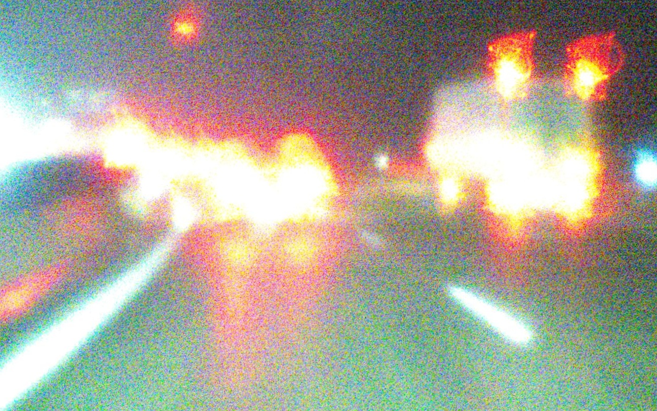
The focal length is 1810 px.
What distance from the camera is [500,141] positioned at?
4994 centimetres

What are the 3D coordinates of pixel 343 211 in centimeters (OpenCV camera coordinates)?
(29, 11, 3456)

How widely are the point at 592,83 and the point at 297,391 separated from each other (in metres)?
39.1

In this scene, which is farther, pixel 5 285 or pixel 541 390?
pixel 5 285

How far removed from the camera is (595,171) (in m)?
50.0

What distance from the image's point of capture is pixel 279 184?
3439 centimetres

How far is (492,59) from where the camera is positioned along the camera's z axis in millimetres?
49803

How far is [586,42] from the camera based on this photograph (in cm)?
4975

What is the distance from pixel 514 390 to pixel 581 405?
1048 mm

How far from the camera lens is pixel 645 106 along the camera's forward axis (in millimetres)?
49823

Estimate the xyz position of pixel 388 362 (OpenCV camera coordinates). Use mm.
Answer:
(446, 1164, 13489)

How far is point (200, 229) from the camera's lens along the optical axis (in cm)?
3423

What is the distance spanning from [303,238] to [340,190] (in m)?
1.15

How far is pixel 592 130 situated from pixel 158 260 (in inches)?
1020

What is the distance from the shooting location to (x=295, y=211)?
113 ft

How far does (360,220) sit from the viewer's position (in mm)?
34542

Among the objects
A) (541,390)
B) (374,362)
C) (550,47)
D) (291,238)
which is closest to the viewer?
(541,390)

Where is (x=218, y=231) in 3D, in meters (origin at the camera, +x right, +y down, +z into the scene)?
(-2.09, 0.50, 34.55)

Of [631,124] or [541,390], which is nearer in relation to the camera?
[541,390]

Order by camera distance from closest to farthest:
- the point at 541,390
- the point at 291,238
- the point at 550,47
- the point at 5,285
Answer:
the point at 541,390
the point at 5,285
the point at 291,238
the point at 550,47

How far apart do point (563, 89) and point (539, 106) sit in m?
0.83

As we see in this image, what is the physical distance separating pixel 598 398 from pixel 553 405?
86cm

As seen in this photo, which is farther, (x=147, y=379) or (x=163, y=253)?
(x=163, y=253)
